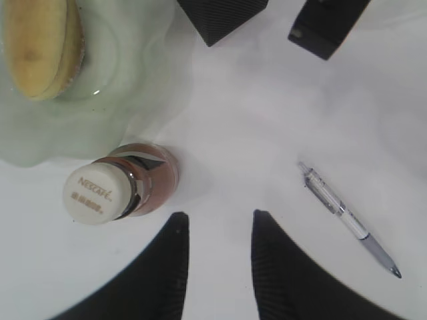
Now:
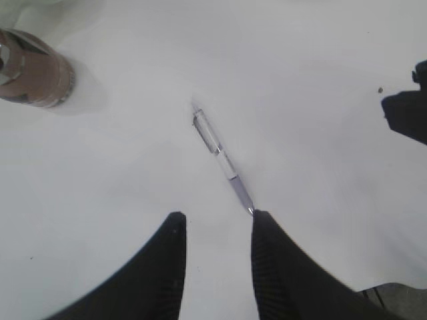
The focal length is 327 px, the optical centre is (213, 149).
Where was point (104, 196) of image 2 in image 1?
[229, 280]
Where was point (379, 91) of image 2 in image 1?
out of view
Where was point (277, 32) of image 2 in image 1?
[377, 65]
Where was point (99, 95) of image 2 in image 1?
[204, 177]
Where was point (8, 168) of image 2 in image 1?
hidden
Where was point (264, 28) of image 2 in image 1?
[362, 65]
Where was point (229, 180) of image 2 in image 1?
[359, 240]
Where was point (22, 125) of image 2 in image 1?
[138, 222]
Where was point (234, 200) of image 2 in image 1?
[370, 261]
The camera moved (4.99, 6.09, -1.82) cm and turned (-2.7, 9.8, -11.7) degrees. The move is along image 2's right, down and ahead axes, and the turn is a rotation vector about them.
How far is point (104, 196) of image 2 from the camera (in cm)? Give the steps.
Match in image 1: (229, 280)
Lens distortion: small
Without the rotation = (229, 280) rotated by (2.7, -9.8, 11.7) degrees = (148, 259)
Shift in y = 259 - 196 = 63 px
Pixels from centre = 259 - 149 = 110 px
Depth = (focal length × move down - pixels from centre × move ahead) / shift = (327 × 6.09 - 110 × (-1.82)) / 63 = (1991.43 - (-200.2)) / 63 = 2191.63 / 63 = 34.8 cm
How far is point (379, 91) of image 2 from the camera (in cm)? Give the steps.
Match in image 1: out of view, so can't triangulate
Depth by eye ≈ 39.6 cm
